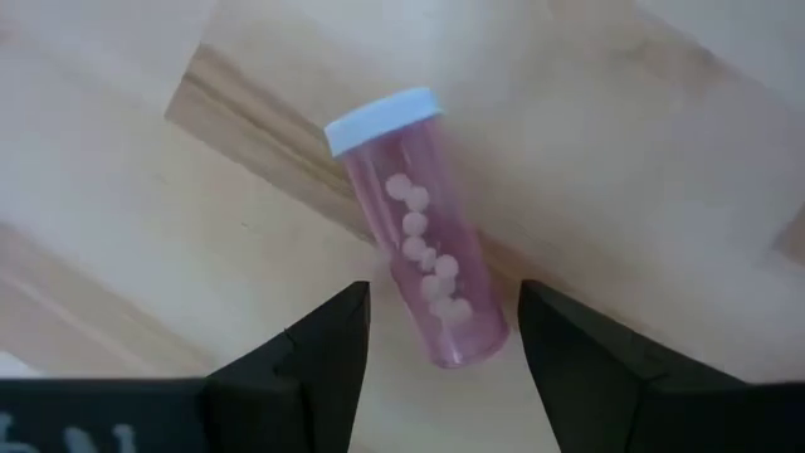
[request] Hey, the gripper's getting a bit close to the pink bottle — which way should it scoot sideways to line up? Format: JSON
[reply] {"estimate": "left"}
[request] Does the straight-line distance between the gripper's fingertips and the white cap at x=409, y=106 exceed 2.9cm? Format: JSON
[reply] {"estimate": true}
